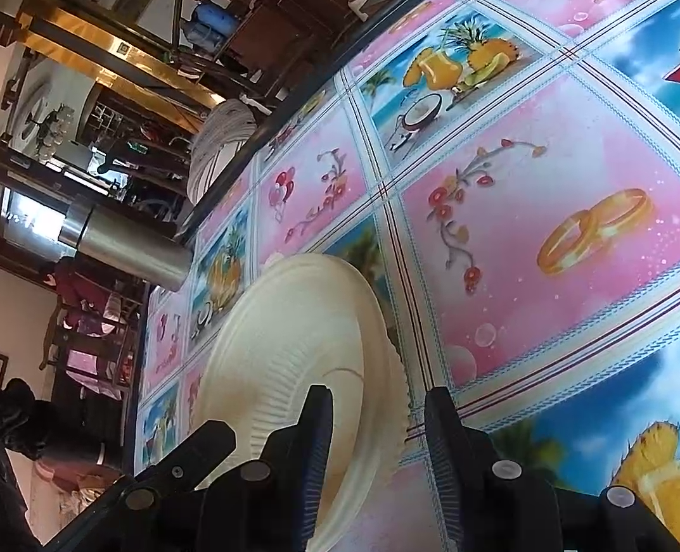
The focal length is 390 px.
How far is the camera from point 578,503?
6.1 centimetres

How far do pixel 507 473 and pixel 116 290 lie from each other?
3246mm

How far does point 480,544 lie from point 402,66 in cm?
32.0

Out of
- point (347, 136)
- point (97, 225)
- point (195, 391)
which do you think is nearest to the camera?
point (347, 136)

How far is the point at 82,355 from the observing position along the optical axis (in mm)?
2124

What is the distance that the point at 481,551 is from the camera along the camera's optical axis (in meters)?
0.058

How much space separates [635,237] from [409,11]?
1.101ft

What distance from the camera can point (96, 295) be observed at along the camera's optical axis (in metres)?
2.558

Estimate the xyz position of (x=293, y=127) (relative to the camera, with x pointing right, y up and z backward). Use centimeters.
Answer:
(-5.0, 15.6, -38.8)

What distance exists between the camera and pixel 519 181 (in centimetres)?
16.4

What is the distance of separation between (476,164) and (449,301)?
0.076 meters

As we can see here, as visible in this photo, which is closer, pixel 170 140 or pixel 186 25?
pixel 186 25

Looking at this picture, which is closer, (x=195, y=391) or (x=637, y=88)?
(x=637, y=88)

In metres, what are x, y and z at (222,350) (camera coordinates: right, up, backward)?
(-0.067, -0.041, -0.211)

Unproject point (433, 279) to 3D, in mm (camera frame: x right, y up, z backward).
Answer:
(44, -2, -182)

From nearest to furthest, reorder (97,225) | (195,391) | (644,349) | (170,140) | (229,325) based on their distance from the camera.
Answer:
(644,349)
(229,325)
(195,391)
(97,225)
(170,140)

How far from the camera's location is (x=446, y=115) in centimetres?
22.3

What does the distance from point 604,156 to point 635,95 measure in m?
0.041

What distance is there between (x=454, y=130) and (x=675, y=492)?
0.690 ft

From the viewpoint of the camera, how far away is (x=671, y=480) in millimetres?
74

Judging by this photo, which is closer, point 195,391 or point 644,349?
point 644,349

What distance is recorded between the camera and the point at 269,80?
1834mm

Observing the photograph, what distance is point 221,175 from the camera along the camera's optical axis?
1.775 feet
